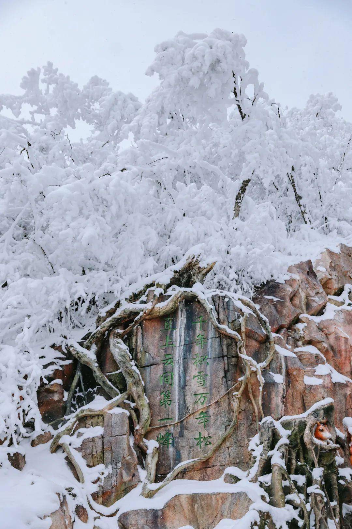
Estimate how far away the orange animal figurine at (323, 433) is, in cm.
595.3
